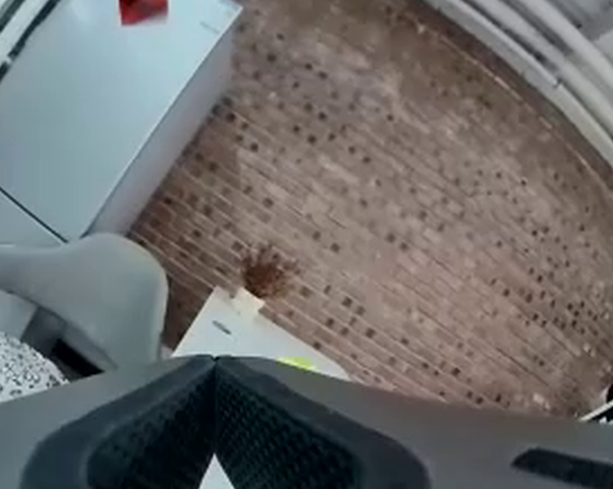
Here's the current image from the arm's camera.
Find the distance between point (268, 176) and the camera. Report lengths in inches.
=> The camera is 59.1 inches from point (268, 176).
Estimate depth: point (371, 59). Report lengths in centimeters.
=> About 158.1 centimeters from the camera.
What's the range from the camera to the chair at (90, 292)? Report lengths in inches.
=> Estimated at 29.4 inches.
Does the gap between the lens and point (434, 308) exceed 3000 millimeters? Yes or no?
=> No
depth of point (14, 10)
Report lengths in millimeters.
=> Maybe 690 millimeters.
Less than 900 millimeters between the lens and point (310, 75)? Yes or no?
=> No
